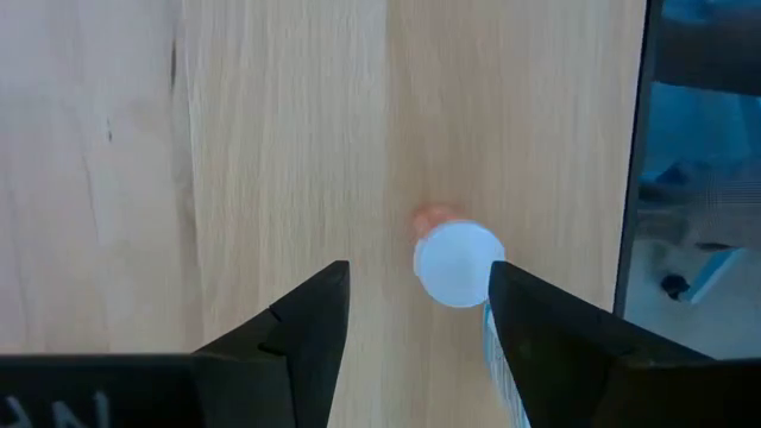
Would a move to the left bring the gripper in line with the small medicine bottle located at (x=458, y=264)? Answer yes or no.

no

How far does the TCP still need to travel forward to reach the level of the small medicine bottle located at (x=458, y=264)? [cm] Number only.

0.8

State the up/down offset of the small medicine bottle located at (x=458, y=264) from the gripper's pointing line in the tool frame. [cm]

up: 0.2

